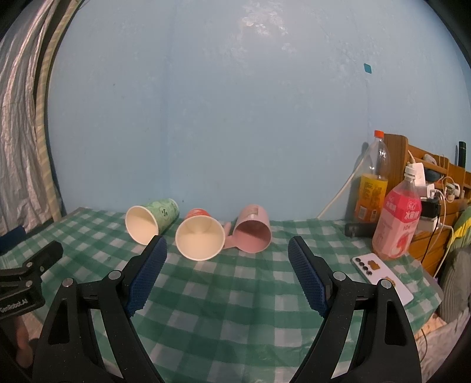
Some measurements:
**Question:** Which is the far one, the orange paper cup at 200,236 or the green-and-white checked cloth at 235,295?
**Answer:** the orange paper cup

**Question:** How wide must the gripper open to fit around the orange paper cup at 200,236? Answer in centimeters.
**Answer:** 8.9 centimeters

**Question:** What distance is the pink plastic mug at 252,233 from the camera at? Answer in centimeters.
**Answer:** 38.1 centimeters

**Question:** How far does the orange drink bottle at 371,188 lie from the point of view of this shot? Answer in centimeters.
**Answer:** 36.0 centimeters

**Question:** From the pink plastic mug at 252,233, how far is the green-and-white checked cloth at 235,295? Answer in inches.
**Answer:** 6.3 inches

